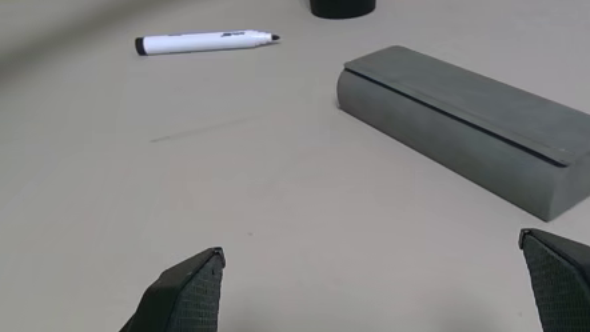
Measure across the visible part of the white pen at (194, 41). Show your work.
Physical span ~ 11.3 cm
Edge pixels: (135, 46), (278, 36)
Span in pixels = sqrt((278 - 135)**2 + (46 - 36)**2) = 143 px
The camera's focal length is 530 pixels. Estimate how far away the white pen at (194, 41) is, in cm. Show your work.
Distance from the camera = focal length * physical span / span in pixels = 530 * 11.3 / 143 = 41.9 cm
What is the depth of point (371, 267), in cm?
21.1
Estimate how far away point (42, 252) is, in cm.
23.0
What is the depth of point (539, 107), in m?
0.247
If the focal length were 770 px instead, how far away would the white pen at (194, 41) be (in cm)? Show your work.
Distance from the camera = focal length * physical span / span in pixels = 770 * 11.3 / 143 = 60.8 cm
